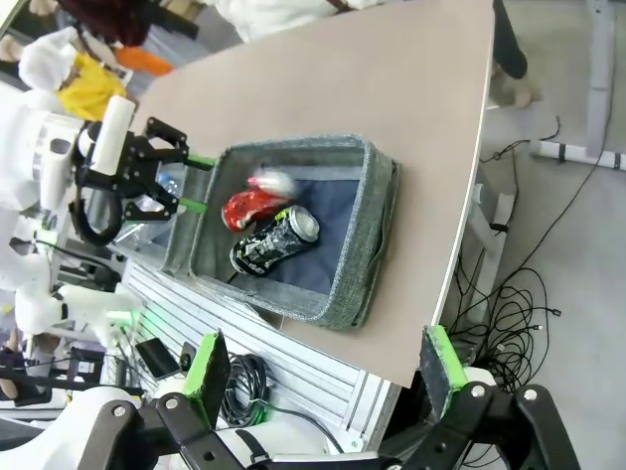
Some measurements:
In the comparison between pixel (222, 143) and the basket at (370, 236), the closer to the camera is the basket at (370, 236).
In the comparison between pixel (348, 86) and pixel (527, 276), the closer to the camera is pixel (348, 86).
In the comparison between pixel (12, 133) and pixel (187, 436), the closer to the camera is pixel (187, 436).
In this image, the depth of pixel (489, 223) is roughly 1226 mm.
